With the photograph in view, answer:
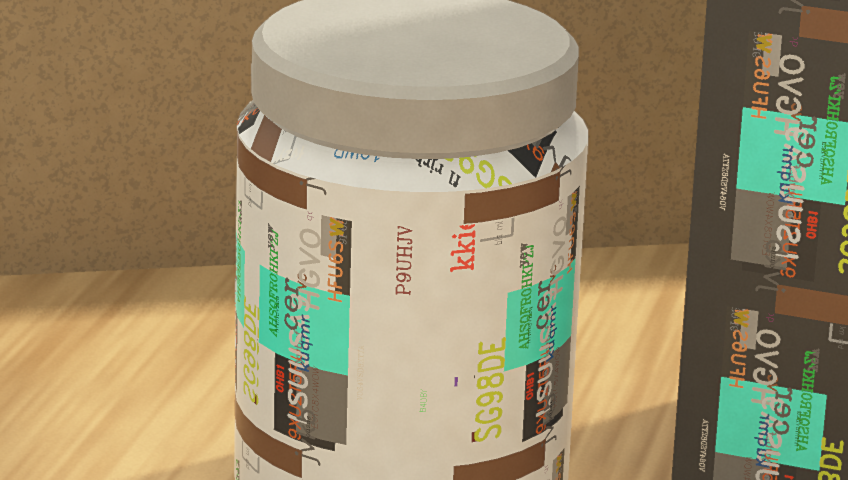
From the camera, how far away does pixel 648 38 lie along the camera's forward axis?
74.0 cm

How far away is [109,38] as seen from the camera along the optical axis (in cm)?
71.2

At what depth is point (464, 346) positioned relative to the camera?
57.4 centimetres

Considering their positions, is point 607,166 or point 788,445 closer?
point 788,445

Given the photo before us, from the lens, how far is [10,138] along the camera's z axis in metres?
0.72

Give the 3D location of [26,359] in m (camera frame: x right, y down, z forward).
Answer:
(-0.095, 0.028, 0.685)

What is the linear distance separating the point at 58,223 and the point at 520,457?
183 mm

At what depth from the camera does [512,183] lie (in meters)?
0.56

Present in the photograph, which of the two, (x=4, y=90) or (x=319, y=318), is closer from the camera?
(x=319, y=318)

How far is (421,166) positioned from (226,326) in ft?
0.52

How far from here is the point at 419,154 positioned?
560mm

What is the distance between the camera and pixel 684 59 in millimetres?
744

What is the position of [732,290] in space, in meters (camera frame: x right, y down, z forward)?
(0.065, 0.011, 0.604)

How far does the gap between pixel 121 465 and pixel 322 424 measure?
7.2cm

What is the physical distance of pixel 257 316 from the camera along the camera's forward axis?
58.8 cm

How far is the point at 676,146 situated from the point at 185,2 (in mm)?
136

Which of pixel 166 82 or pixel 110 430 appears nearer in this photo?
pixel 110 430
